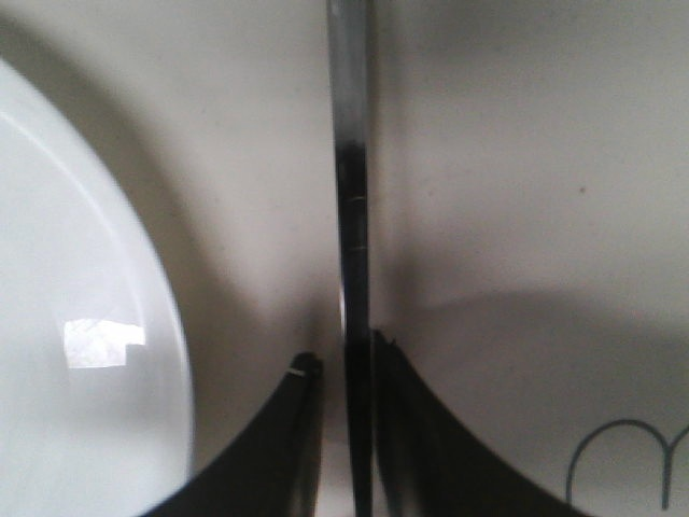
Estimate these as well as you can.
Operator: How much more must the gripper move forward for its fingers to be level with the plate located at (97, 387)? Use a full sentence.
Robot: The forward distance from the fingertips along the gripper's pointing direction to the plate located at (97, 387) is 0.006 metres.
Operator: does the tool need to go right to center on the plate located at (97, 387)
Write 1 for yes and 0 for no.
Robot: 0
